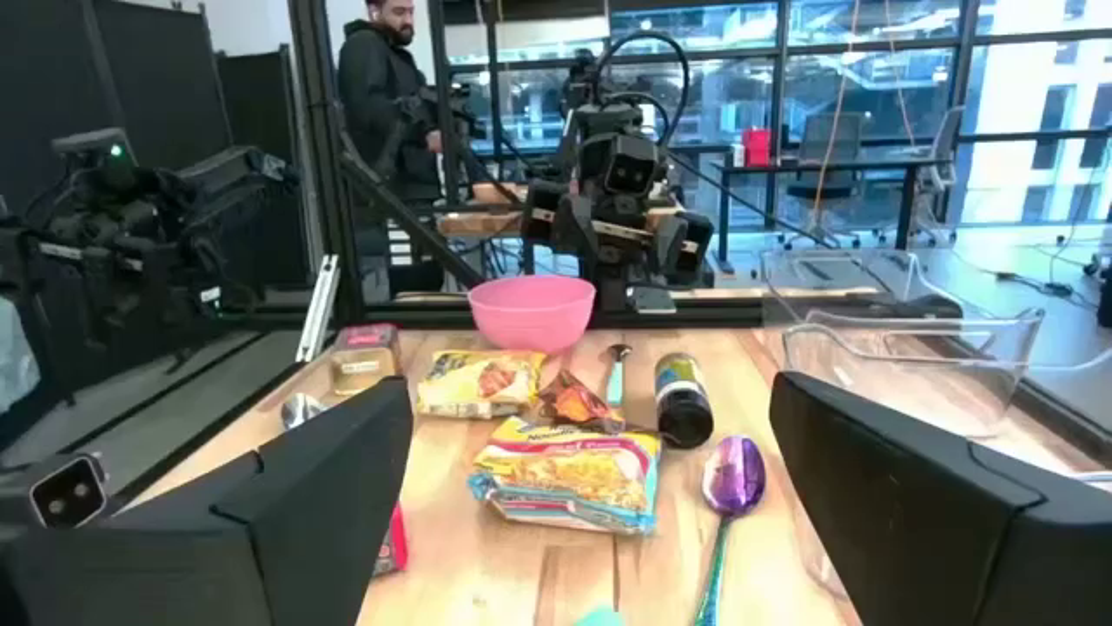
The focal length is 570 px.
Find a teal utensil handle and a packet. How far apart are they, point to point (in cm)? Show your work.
Teal utensil handle: pixel (716, 585), depth ~ 32.2 cm
Packet: pixel (480, 383), depth ~ 51.9 cm
Offset in the image plane ~ 18.3 cm
Depth offset = 51.9 - 32.2 = 19.7 cm
Straight-line distance = sqrt(offset in the image plane**2 + depth offset**2) = sqrt(18.3**2 + 19.7**2) = 26.9 cm
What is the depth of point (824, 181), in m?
4.366
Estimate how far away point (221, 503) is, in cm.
6.1
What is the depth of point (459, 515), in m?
0.394
